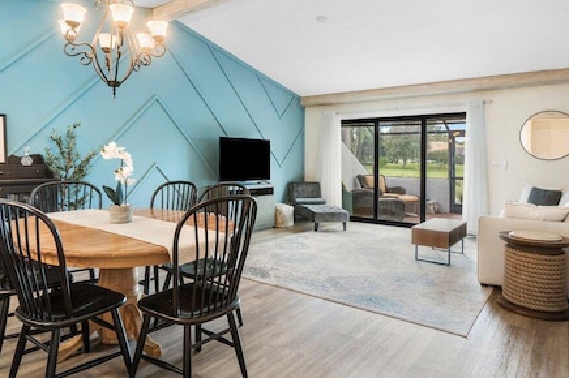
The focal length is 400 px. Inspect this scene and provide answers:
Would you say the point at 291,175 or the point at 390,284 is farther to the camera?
the point at 291,175

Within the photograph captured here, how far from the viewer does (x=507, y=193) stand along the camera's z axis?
6.08 metres

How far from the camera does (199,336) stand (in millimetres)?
2523

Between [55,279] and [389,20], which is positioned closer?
[55,279]

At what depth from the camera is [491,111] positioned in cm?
614

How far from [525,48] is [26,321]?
5622 millimetres

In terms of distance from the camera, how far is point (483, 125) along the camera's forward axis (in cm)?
616

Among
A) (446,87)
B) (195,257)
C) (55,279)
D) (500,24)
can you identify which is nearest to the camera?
(195,257)

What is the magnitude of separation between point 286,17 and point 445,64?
236cm

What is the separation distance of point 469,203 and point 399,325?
390 cm

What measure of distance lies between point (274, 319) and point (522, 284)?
1979 mm

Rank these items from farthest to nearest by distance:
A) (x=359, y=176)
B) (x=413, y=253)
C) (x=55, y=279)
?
(x=359, y=176)
(x=413, y=253)
(x=55, y=279)

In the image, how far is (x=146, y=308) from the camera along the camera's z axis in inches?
81.4

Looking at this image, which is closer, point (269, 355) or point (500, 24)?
point (269, 355)

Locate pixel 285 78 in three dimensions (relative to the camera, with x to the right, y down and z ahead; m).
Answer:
(0.01, -1.94, 6.94)

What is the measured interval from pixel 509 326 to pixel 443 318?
451 mm

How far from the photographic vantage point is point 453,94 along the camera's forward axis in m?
6.42

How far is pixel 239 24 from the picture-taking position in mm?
5158

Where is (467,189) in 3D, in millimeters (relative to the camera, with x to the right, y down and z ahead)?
(2821, -2, 6291)

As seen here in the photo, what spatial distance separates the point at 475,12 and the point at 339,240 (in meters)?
3.35

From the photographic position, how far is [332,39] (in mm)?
5226

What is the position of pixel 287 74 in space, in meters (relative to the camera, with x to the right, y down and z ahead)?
(0.05, -1.95, 6.73)

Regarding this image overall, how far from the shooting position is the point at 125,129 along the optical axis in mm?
4830
